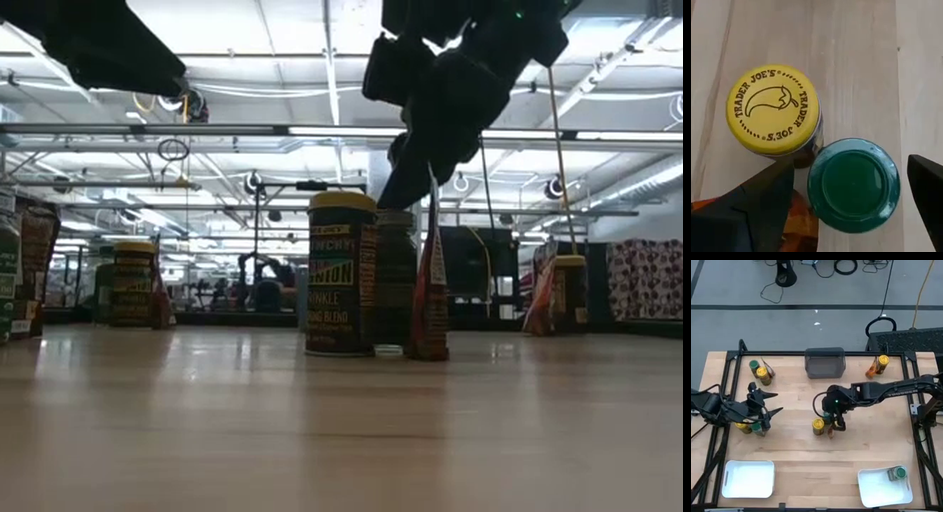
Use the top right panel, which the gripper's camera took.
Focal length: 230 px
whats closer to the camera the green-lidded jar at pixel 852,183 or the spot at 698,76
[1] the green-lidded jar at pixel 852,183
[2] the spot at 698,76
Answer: 1
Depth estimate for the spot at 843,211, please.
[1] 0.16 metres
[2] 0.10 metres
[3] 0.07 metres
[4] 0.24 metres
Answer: 2
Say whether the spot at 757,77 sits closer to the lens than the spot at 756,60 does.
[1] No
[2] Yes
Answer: 2
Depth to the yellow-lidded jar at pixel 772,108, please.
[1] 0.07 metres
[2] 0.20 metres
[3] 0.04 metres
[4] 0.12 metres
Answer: 4
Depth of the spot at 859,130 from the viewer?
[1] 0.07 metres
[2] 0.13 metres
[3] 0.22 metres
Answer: 3
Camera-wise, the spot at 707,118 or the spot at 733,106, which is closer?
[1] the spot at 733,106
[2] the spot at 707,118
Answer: 1
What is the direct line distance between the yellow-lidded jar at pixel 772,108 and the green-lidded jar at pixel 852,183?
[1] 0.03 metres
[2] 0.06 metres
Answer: 2
